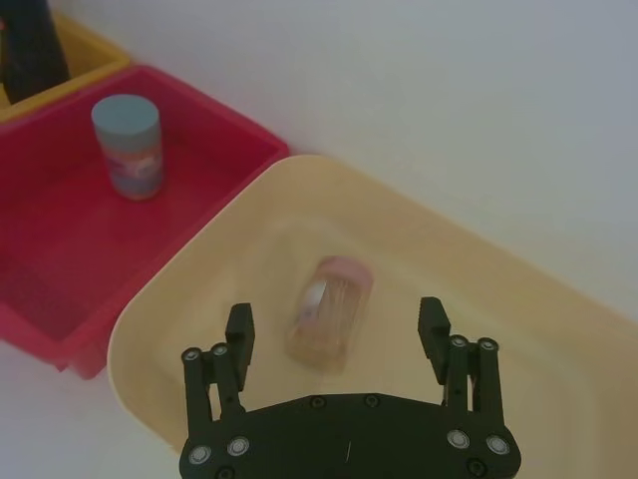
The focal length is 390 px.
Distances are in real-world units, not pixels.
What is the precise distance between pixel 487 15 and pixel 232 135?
0.742 ft

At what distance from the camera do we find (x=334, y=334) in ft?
1.027

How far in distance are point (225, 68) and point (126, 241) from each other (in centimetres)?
17.3

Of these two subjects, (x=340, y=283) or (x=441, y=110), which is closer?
(x=441, y=110)

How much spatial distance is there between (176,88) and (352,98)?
173 mm

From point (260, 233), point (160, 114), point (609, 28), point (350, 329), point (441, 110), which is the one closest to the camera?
point (609, 28)

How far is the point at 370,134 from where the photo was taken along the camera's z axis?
31.0 centimetres

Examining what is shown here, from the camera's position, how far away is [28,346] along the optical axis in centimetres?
20.8

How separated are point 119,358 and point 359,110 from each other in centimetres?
23.4

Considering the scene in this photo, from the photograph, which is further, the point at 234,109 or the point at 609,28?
the point at 234,109

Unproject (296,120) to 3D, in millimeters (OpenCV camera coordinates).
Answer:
(-21, -103, 338)

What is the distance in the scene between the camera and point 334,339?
312 mm

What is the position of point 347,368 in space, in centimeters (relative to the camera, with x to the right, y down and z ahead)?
(2.1, 10.3, 31.2)

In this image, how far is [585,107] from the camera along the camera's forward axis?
223 millimetres

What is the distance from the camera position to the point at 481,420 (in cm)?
10.6

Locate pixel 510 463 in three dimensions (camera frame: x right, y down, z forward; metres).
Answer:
(0.047, 0.055, 0.095)

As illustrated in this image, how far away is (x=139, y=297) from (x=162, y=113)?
0.755 feet

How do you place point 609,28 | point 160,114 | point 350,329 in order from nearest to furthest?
point 609,28, point 350,329, point 160,114

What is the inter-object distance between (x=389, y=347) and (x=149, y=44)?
14.01 inches

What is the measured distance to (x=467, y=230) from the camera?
1.023ft

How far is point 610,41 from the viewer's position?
20.0 cm

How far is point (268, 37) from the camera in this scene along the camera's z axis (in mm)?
303
